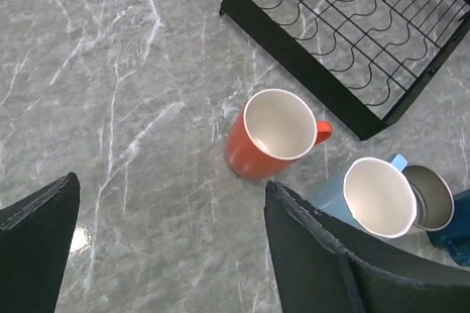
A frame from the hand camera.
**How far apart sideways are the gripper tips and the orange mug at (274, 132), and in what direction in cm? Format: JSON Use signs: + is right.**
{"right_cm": 11.0}

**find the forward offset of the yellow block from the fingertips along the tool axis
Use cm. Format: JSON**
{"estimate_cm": null}

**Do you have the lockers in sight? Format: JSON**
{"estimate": false}

